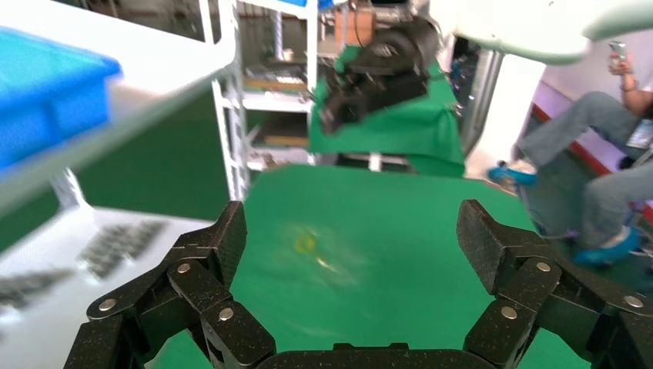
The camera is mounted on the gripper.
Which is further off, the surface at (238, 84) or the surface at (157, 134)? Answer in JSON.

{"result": "surface at (157, 134)"}

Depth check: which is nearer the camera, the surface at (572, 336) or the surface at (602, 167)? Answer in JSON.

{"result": "surface at (572, 336)"}

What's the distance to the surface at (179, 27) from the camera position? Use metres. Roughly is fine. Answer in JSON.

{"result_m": 4.2}

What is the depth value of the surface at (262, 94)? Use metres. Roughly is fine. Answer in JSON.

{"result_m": 1.5}

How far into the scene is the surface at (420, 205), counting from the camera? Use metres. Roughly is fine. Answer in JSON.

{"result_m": 0.7}

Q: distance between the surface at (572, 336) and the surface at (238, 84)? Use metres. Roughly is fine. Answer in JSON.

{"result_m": 0.6}

